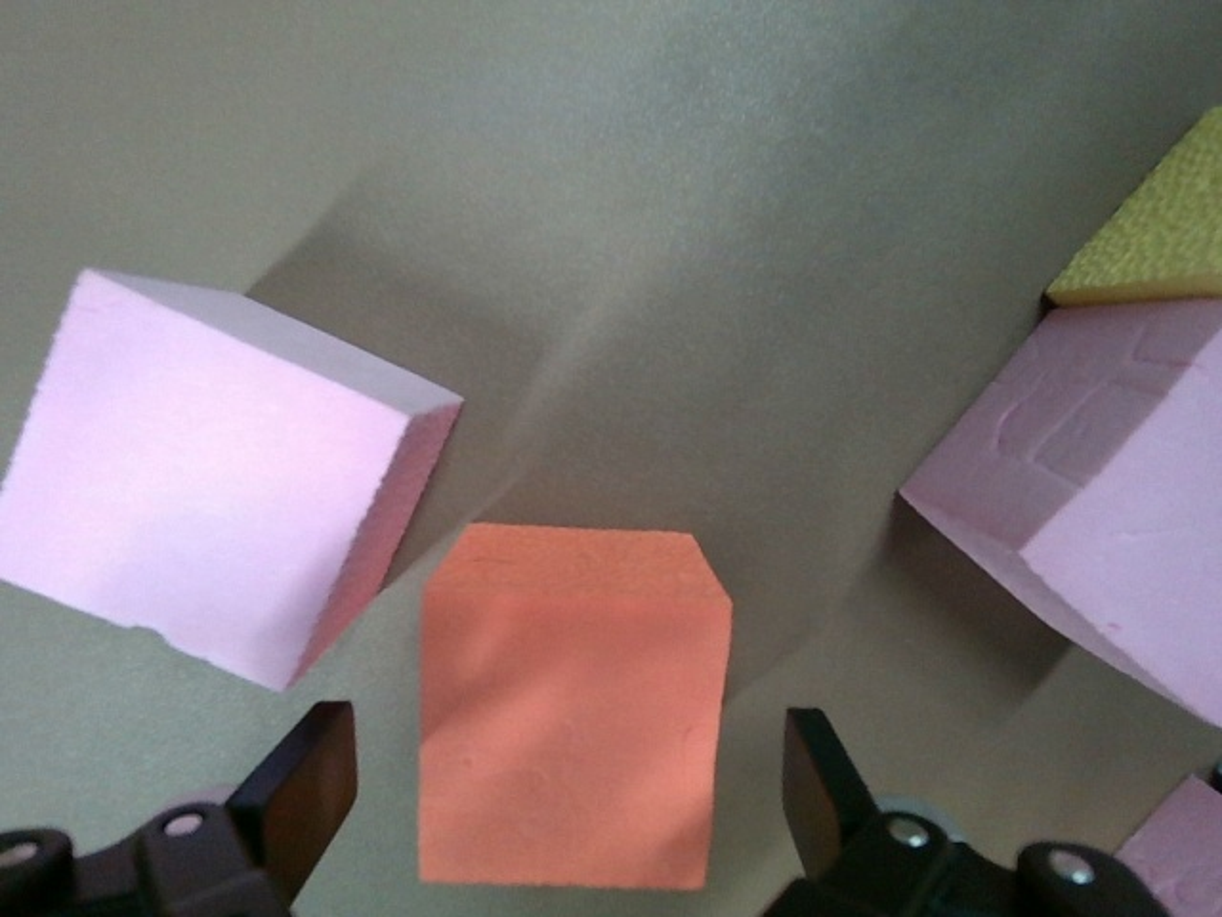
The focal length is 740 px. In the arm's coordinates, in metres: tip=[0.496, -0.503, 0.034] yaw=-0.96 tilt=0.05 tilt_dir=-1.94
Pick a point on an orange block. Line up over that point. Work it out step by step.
Orange block: pixel (575, 709)
Where the gripper would land: (570, 746)
Error right in the image ≈ 0.002 m
Error up in the image ≈ 0.018 m
Image right, in the arm's axes = (cos(yaw), sin(yaw)) = (cos(-0.96), sin(-0.96)) = (0.574, -0.819)
Image up, in the arm's axes = (-sin(yaw), cos(yaw)) = (0.819, 0.574)
Move = error right × image right + error up × image up = 0.002 × (0.574, -0.819) + 0.018 × (0.819, 0.574) = (0.016, 0.009) m
Target = tip + move = (0.496, -0.503) + (0.016, 0.009) = (0.512, -0.494) m
Length of the move = √(0.016² + 0.009²) = 0.018 m
Lined up before moving (within 0.02 m)? 0.018 < 0.02, so yes
